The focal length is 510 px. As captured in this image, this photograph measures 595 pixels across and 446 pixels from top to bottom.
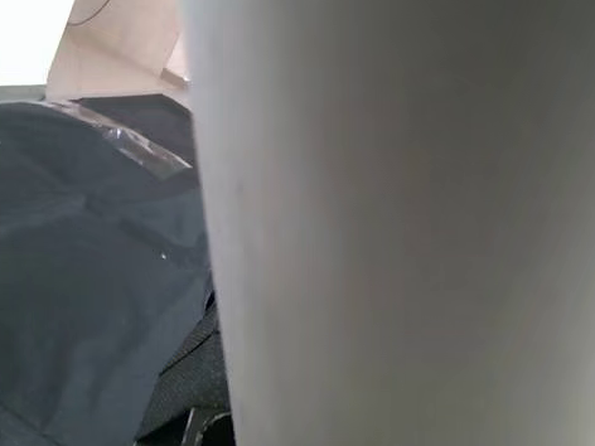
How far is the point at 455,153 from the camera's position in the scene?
4.0cm

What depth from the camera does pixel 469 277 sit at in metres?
0.04

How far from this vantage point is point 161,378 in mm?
74

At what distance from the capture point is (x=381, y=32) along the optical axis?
1.50 inches

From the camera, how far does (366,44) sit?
0.04m

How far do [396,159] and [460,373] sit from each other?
0.072ft

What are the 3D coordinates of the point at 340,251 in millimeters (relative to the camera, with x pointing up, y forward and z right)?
(-3, 46, 4)

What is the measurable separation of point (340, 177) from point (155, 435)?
4.2 centimetres

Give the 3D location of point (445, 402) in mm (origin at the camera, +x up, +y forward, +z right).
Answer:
(-18, 50, 15)

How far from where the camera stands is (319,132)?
0.141ft

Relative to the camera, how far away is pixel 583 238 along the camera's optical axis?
4.2 cm

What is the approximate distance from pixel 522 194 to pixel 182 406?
0.05 meters

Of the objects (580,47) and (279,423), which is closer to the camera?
(580,47)

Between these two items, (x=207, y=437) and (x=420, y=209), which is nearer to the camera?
(x=420, y=209)

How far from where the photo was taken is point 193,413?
6.4cm

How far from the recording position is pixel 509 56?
0.04 metres

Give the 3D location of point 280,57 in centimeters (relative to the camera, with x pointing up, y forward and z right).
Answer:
(1.4, 4.3, -0.1)

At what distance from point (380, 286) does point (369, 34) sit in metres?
0.02

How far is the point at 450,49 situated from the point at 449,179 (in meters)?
0.01
